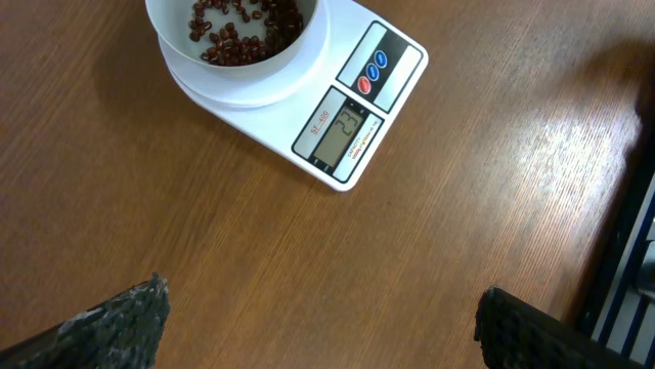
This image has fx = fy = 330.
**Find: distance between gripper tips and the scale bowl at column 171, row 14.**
25 centimetres

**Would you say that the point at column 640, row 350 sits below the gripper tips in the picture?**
yes

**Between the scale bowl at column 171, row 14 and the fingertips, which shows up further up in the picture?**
the scale bowl at column 171, row 14

